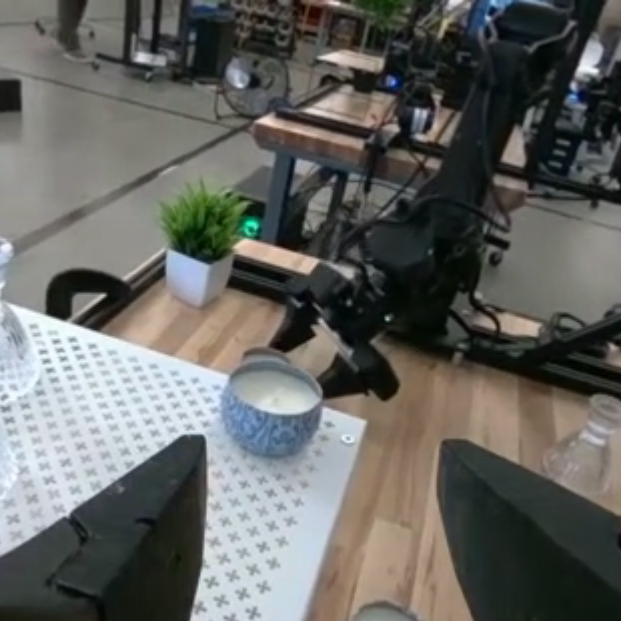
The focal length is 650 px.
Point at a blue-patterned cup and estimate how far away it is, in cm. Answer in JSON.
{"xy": [273, 399], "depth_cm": 39.2}
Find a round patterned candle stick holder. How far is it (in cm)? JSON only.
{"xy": [3, 373], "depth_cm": 42.1}
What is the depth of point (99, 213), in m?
3.257
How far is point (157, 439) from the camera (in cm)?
39.4
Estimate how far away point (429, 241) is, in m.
0.621
